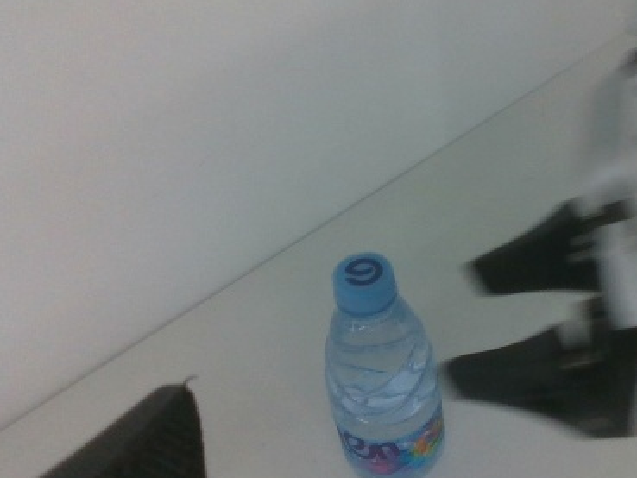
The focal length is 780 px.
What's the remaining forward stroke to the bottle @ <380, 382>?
~25.4 cm
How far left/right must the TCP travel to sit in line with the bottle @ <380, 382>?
2.1 cm to the left
